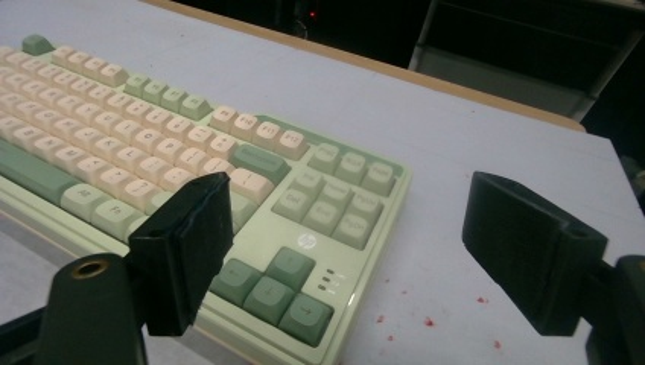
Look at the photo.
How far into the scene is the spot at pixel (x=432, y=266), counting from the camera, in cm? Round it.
~21 centimeters

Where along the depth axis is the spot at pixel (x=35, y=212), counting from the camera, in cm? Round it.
~18 centimeters

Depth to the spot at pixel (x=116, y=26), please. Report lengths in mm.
~443 millimeters

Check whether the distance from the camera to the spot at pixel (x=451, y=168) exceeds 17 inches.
no

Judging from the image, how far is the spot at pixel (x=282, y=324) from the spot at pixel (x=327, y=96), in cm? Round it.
~28 centimeters

